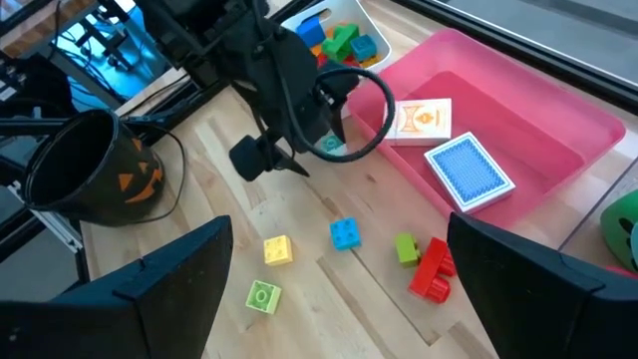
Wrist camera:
The distance from the fingertips to the yellow block at (277, 247) is 33.2 cm.
To aim the arm at the red block at (429, 285), jog it 10.5 cm right and 16.8 cm down.
To be level with the small green block at (262, 300), the gripper must still advance 22.1 cm.
Measured at the fingertips, my distance to the blue block at (344, 232) is 30.1 cm.
With the gripper as reference, the small green block at (262, 300) sits to the left.
